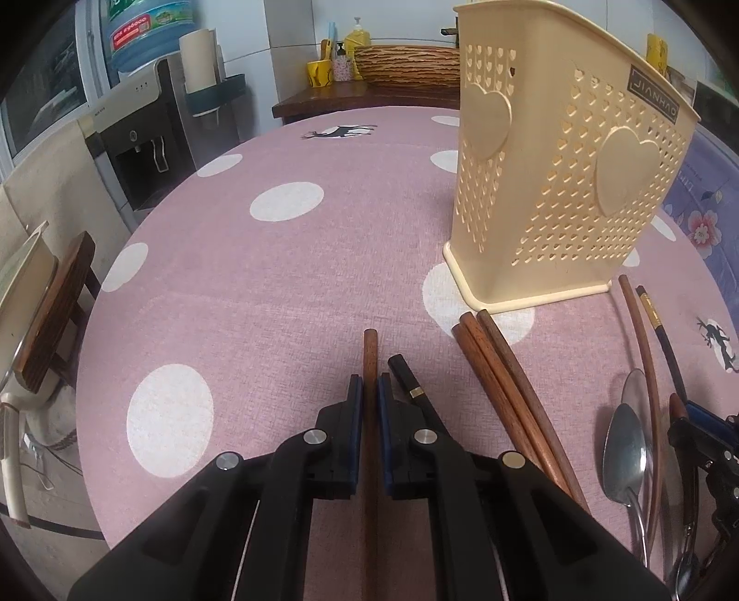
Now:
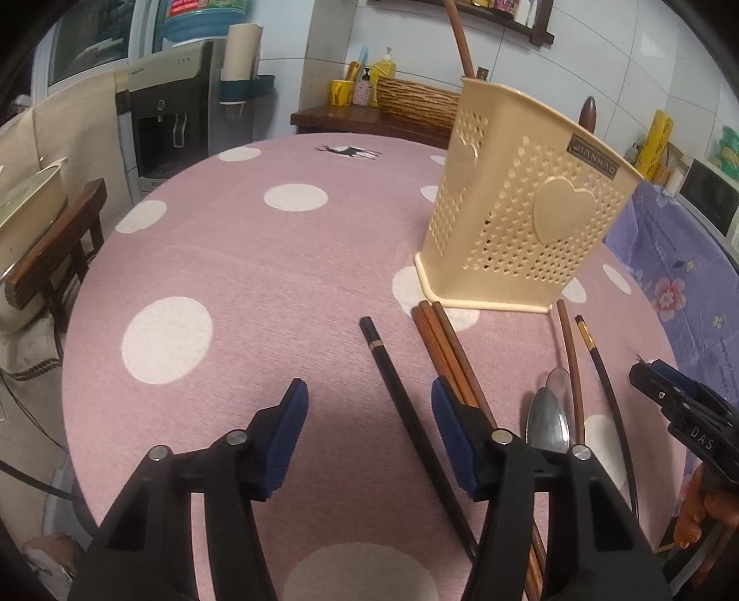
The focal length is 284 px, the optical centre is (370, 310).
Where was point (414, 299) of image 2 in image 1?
[453, 312]
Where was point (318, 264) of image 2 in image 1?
[325, 287]
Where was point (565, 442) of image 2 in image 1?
[644, 470]
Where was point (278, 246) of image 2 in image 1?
[273, 272]
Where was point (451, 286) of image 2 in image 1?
[497, 287]
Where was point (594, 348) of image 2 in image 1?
[659, 325]
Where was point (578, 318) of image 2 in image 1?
[640, 289]
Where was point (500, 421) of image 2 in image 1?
[574, 456]
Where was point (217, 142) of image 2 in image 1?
[202, 155]
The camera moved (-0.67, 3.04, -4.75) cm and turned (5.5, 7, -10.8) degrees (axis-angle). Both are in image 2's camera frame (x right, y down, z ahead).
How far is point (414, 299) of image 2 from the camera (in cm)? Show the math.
Same point in image 1: (453, 312)
Lens distortion: small
Corrected for the turn = (453, 312) rotated by (-5.5, -7, 10.8) degrees = (413, 351)
Parallax in y = 351 − 299 = 52 px
Pixels from centre = 351 − 310 = 41 px
Depth = (focal length × move down − pixels from centre × move ahead) / parallax = (284 × 3.04 − 41 × (-4.75)) / 52 = (863.36 − (-194.75)) / 52 = 1058.11 / 52 = 20.3 cm
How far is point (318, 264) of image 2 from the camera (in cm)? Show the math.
Same point in image 1: (325, 287)
Lens distortion: small
Corrected for the turn = (325, 287) rotated by (-5.5, -7, 10.8) degrees = (292, 302)
Parallax in y = 302 − 264 = 38 px
Pixels from centre = 302 − 310 = -8 px
Depth = (focal length × move down − pixels from centre × move ahead) / parallax = (284 × 3.04 − (-8) × (-4.75)) / 38 = (863.36 − 38) / 38 = 825.36 / 38 = 21.7 cm
